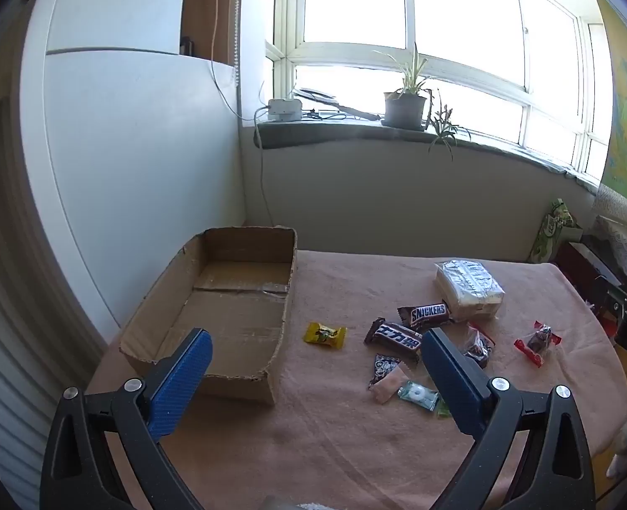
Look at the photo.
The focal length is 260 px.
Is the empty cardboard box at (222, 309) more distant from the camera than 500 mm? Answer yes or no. No.
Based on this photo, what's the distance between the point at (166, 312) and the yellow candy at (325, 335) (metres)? Approx. 0.208 m.
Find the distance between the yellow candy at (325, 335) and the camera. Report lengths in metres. Approx. 0.293 m.
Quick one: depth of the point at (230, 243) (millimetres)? Approx. 416 mm.
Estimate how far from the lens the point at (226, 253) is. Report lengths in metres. Approx. 0.424 m.
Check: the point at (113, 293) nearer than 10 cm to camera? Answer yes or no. No.
